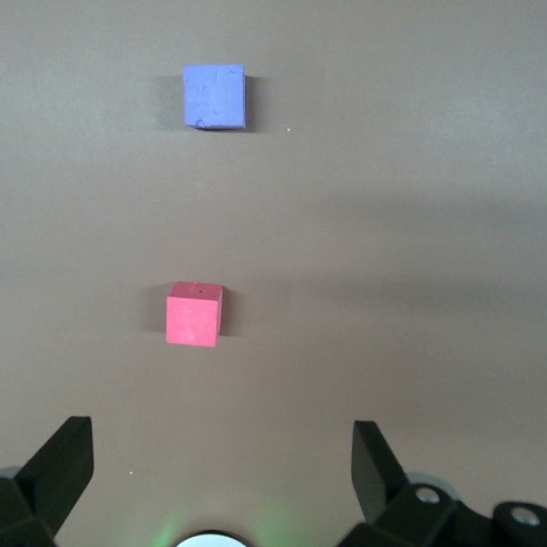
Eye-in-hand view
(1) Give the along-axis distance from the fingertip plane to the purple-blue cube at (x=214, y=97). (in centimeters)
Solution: 30.6 centimeters in the pointing direction.
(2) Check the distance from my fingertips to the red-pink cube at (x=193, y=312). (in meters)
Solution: Close to 0.359 meters.
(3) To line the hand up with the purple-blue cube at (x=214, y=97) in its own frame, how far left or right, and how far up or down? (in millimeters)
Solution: The gripper should go 27 millimeters left and 221 millimeters up.
